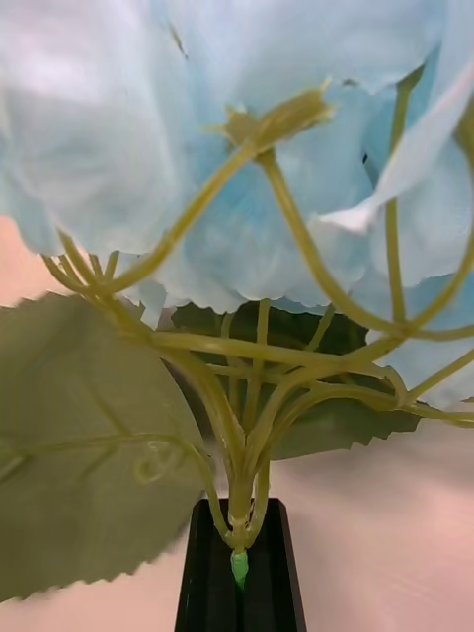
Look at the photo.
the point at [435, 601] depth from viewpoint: 10cm
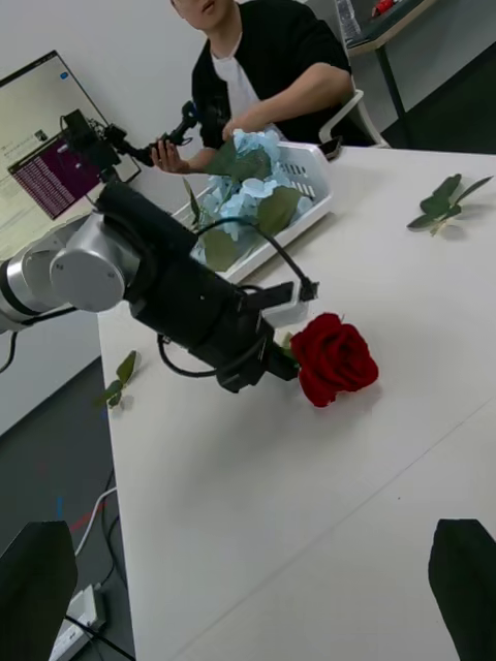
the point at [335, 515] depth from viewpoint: 36cm
